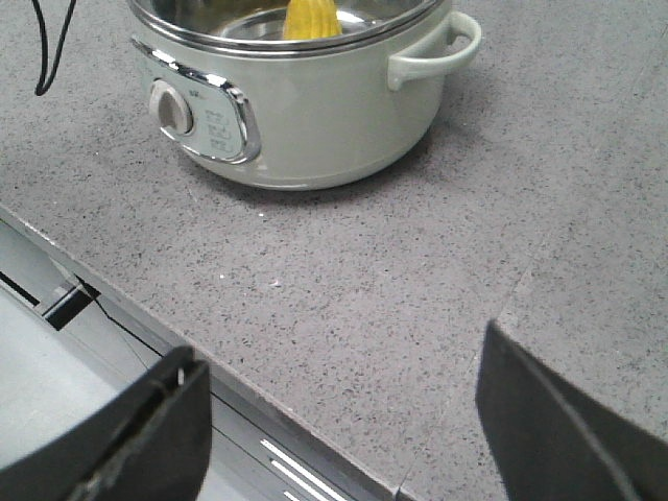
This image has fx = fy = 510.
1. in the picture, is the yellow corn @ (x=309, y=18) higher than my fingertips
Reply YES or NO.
YES
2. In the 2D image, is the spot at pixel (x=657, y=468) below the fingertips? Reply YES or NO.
YES
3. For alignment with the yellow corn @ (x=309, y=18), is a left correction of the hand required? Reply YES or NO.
YES
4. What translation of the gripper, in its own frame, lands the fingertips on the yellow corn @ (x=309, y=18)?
left by 0.9 in, up by 3.6 in and forward by 13.9 in
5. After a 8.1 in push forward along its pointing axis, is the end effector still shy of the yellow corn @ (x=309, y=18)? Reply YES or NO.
YES
